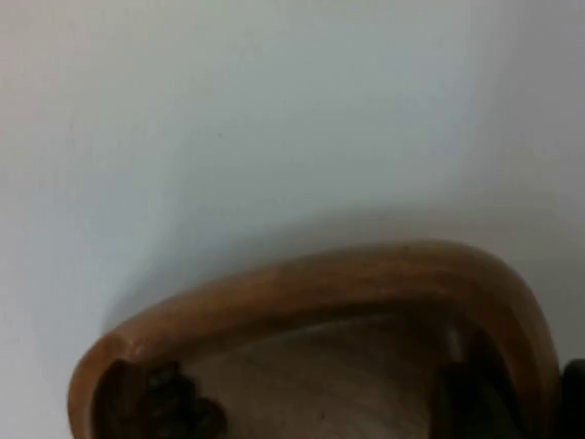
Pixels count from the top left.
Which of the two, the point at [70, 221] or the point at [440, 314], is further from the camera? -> The point at [70, 221]
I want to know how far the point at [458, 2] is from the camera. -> 13.2 centimeters
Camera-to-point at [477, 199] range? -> 13.3 centimeters
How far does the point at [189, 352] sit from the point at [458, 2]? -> 9.1 centimeters
